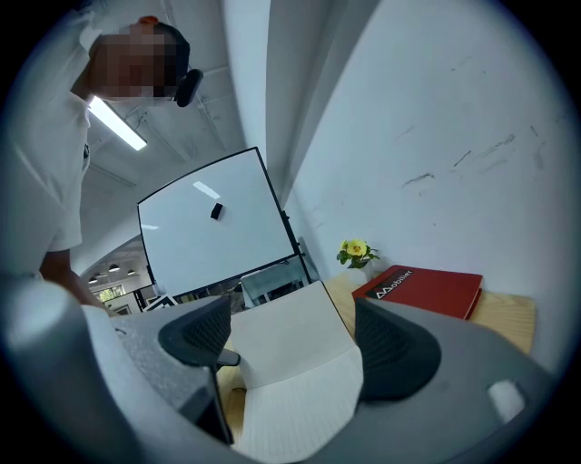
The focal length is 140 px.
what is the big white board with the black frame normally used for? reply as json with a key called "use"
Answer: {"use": "writing and drawing on with dry-erase markers"}
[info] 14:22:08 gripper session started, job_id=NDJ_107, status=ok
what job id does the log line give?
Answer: it's NDJ_107
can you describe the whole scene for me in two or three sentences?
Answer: it's a wide, fisheye-style view of an indoor room, with dark gripper fingers in front of what looks like an open white box or folder. a red book and some yellow flowers sit on a light wooden surface by a scuffed white wall, and a big whiteboard stands behind. a person in a white top with a blurred-out face is leaning in on the left.
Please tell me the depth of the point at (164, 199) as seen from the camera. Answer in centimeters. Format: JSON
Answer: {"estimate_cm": 87.3}
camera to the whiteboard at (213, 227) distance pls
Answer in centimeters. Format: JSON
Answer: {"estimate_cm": 90.1}
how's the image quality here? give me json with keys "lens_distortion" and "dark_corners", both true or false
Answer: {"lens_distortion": true, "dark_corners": true}
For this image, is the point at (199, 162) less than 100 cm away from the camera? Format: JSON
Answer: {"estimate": false}
